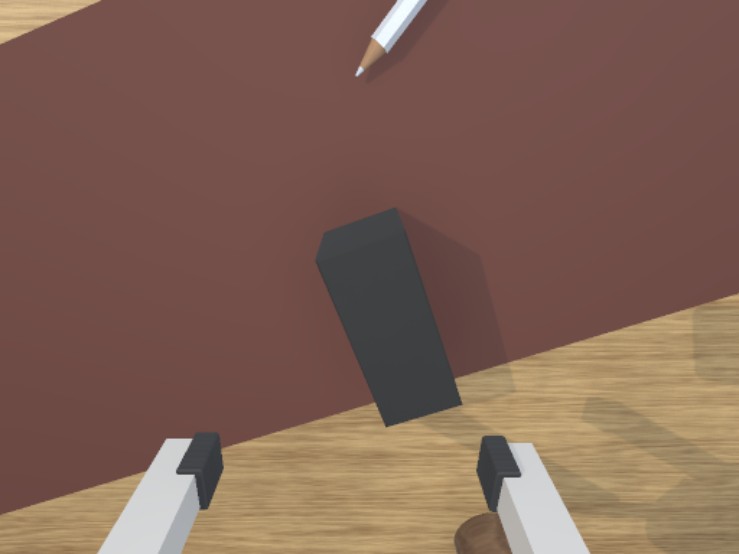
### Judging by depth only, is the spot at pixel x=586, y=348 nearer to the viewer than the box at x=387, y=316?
No

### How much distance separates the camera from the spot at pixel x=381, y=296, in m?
0.151 metres

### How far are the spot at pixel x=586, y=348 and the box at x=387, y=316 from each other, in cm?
12.2 centimetres

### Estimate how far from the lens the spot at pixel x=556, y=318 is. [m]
0.202 metres

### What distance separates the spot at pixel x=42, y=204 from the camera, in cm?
17.6 centimetres

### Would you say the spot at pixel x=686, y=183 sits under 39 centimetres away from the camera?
Yes

